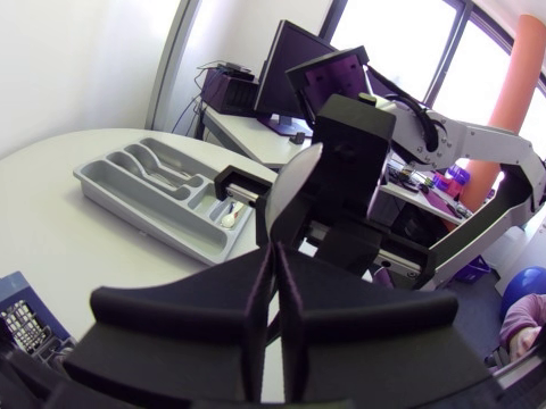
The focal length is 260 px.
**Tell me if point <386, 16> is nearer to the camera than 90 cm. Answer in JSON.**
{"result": false}

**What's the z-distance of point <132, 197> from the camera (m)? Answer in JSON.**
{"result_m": 0.489}

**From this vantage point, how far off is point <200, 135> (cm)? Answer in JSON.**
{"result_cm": 139.4}

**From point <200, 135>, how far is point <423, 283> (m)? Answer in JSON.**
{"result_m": 1.422}

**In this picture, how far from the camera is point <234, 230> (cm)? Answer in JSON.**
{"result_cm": 50.2}

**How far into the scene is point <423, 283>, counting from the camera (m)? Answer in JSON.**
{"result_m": 0.142}

